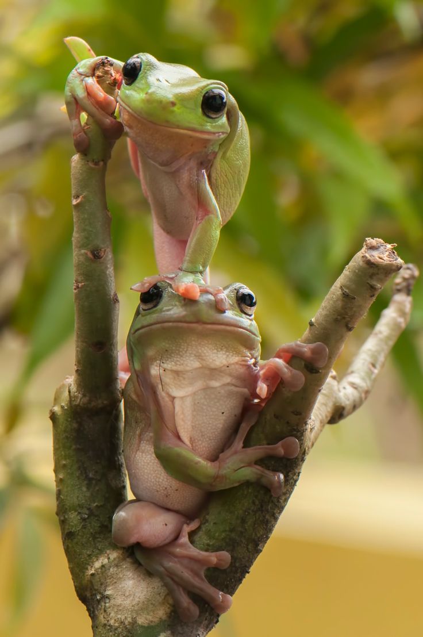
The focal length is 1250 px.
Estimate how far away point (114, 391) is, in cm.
28.6
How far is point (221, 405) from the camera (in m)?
0.287
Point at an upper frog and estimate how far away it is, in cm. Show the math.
Position in the image: (173, 154)
Edge pixels: (133, 57), (213, 292)
Apparent size = sqrt((213 - 133)**2 + (292 - 57)**2) = 248 px
Real size ~ 5.7 cm
Distance from the camera = focal length * real size / apparent size = 1250 * 5.7 / 248 = 28.7 cm
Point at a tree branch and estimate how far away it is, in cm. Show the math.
Position in the image: (101, 423)
Edge pixels: (93, 630), (369, 240)
Apparent size = sqrt((369 - 93)**2 + (630 - 240)**2) = 478 px
Real size ~ 10.7 cm
Distance from the camera = focal length * real size / apparent size = 1250 * 10.7 / 478 = 28.0 cm
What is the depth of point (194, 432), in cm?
28.9
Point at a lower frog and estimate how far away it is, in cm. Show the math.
Position in the image: (194, 426)
Edge pixels: (181, 618), (227, 287)
Apparent size = sqrt((227 - 181)**2 + (618 - 287)**2) = 334 px
Real size ~ 7.6 cm
Distance from the camera = focal length * real size / apparent size = 1250 * 7.6 / 334 = 28.4 cm
